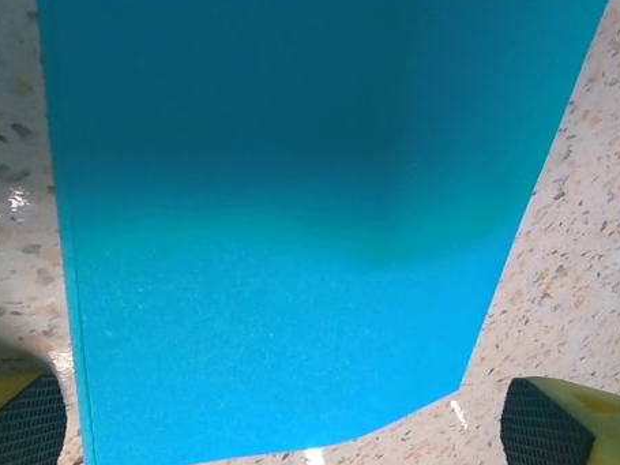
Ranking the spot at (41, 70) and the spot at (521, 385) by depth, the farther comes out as the spot at (521, 385).
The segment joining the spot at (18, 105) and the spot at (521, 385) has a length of 0.09 meters.
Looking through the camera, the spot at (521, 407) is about 0.09 meters away.
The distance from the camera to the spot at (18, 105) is 0.06 meters.
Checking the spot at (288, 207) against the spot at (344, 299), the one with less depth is the spot at (288, 207).
